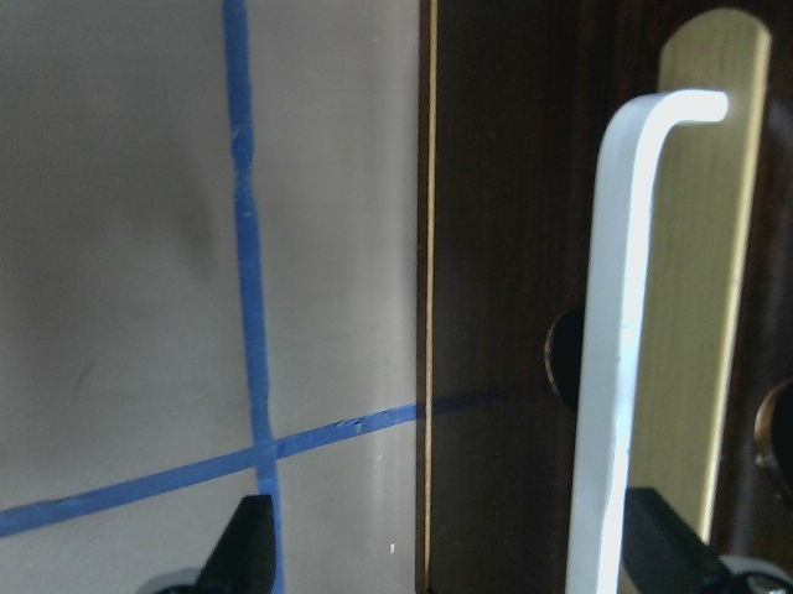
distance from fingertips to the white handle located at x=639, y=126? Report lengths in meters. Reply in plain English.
Measured at the fingertips, my distance to the white handle located at x=639, y=126 is 0.111 meters.
